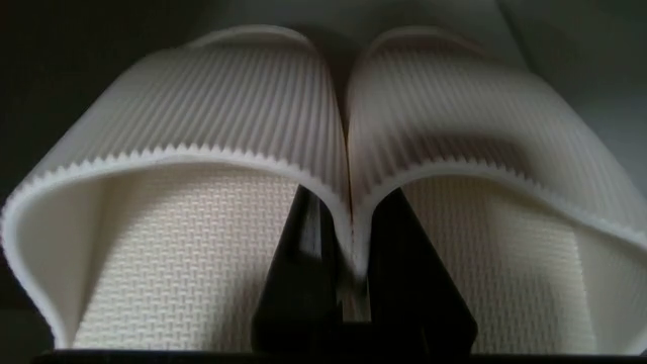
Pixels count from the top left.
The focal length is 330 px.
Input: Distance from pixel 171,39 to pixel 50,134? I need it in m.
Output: 0.109 m
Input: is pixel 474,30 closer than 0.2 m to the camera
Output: no
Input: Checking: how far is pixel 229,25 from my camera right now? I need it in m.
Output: 0.235 m
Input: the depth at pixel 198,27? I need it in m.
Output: 0.236 m
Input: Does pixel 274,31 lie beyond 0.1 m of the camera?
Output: yes
